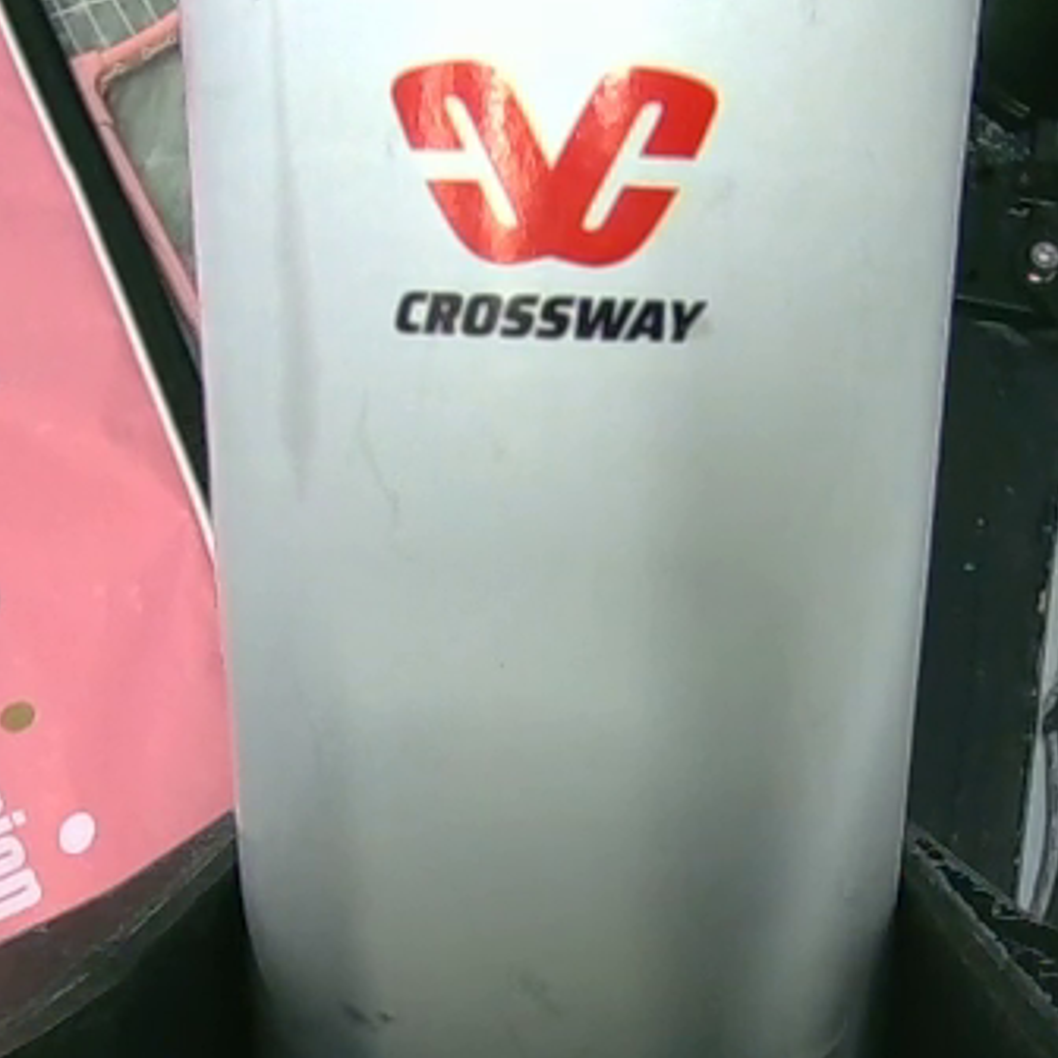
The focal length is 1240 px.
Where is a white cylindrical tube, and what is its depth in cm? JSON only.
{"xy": [574, 218], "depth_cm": 7.8}
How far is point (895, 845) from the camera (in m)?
0.112
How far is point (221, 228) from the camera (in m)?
0.087
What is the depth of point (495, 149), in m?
0.077
